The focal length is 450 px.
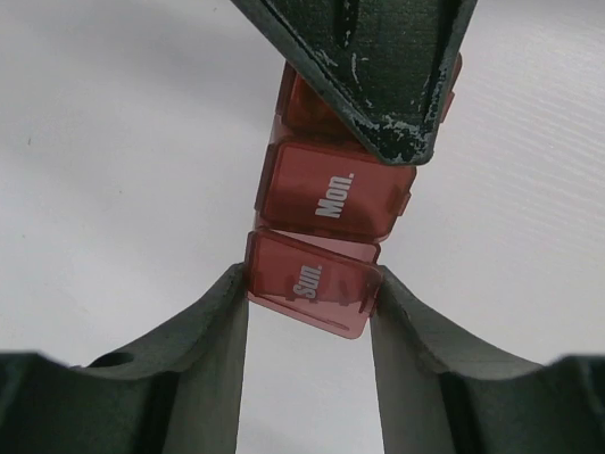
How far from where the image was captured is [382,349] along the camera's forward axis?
0.351 feet

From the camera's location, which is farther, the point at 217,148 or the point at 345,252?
the point at 217,148

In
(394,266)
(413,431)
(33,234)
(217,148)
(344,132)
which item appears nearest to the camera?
(413,431)

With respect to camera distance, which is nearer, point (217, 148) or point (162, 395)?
point (162, 395)

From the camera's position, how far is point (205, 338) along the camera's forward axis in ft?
0.295

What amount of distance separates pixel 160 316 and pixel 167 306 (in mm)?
16

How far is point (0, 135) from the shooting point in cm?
45.2

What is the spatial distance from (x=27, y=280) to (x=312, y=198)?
49.1 cm

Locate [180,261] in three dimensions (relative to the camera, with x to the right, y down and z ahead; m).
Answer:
(-0.111, 0.031, 0.409)

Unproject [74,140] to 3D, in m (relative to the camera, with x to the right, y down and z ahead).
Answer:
(-0.211, -0.080, 0.416)

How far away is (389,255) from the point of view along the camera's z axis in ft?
1.087

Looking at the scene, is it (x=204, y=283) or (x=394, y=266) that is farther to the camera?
(x=204, y=283)

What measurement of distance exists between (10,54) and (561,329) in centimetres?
51.9

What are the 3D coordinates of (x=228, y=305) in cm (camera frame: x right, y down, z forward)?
(-1.8, 1.9, 11.0)

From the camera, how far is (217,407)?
0.098m

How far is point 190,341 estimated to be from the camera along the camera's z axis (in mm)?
87

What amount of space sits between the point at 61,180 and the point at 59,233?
5.8cm

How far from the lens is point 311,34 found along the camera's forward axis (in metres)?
0.085

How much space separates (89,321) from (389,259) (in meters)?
0.335

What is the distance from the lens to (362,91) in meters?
0.094

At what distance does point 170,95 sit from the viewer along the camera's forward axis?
1.195 ft

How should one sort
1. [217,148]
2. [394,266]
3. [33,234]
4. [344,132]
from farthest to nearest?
[33,234] > [217,148] > [394,266] > [344,132]

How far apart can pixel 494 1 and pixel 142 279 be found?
1.215 feet
